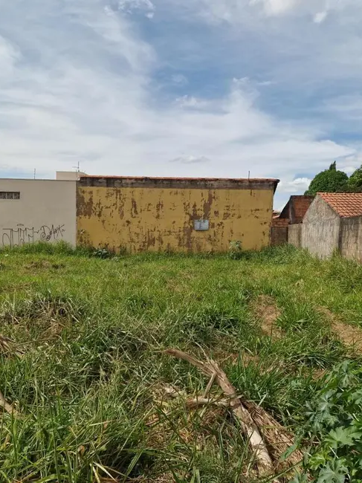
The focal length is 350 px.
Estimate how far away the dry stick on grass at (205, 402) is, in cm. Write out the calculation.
Edges: (185, 403), (230, 401)
Real size ≈ 27.5 cm
Size in the image = √((230 − 185)² + (403 − 401)²) = 45 px
Distance from the camera = focal length × real size ÷ size in the image = 350 × 27.5 ÷ 45 = 213.9 cm
